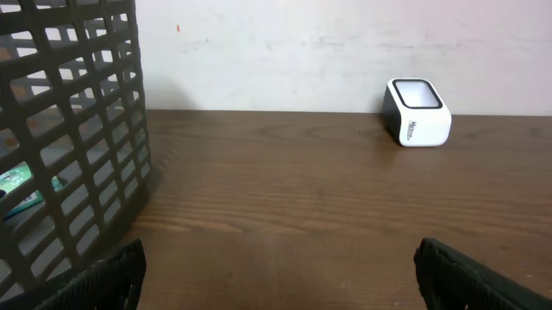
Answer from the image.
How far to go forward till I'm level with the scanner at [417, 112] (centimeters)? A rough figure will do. 38 centimeters
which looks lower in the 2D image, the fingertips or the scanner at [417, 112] the fingertips
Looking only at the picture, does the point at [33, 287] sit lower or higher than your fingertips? lower
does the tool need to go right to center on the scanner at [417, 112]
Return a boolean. true
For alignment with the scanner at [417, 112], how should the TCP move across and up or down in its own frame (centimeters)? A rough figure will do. 23 centimeters to the right, then 7 centimeters down
